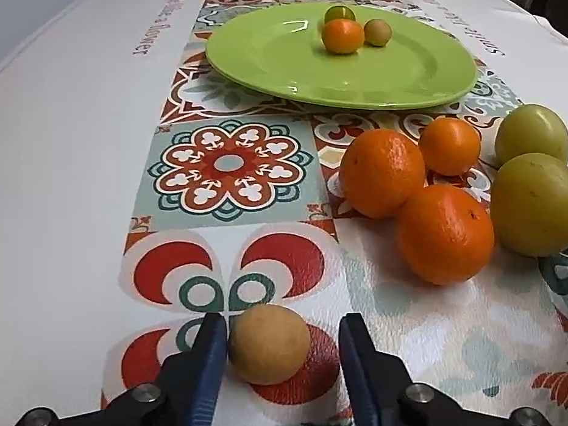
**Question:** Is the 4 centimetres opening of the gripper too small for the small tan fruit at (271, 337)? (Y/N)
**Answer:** N

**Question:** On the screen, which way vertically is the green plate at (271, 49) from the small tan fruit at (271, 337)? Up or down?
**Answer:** up

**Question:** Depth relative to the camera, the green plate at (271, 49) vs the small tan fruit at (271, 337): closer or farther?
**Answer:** farther

